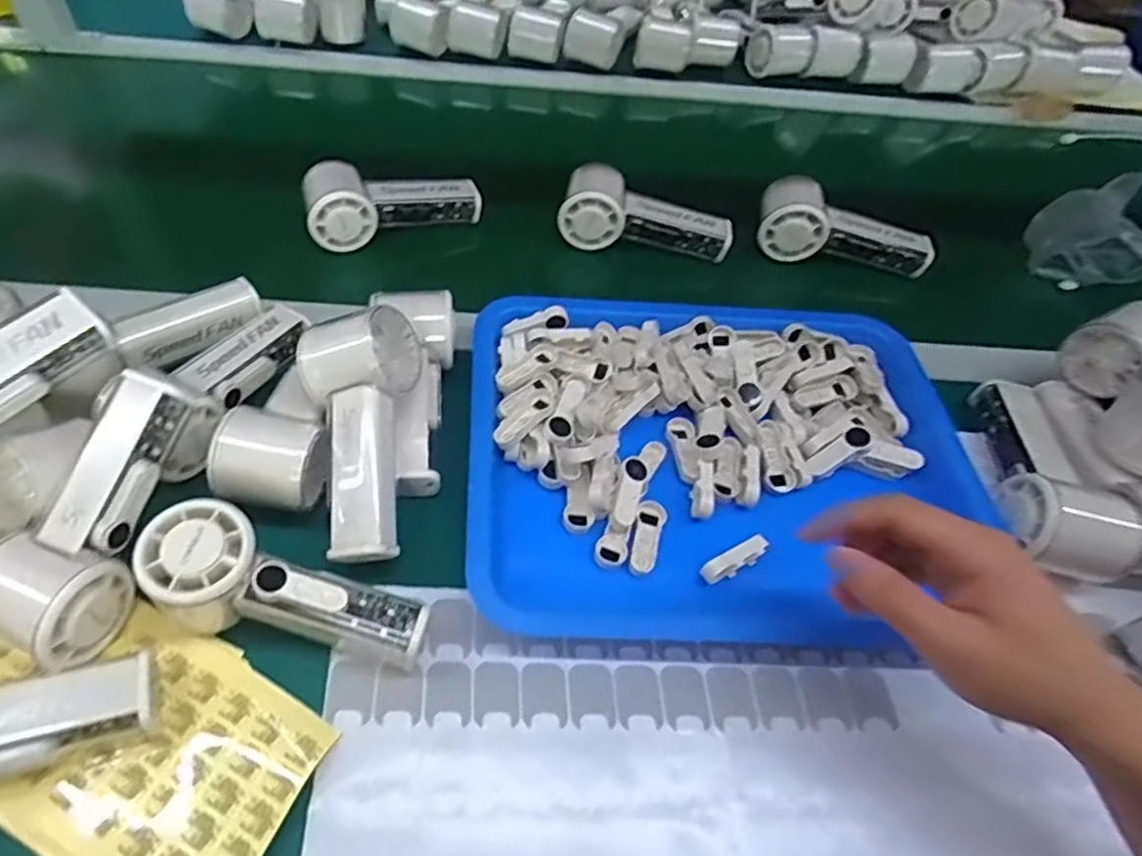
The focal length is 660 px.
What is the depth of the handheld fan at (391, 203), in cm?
58.3
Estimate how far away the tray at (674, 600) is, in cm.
44.5
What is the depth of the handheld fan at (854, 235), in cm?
59.6
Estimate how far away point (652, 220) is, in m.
0.561
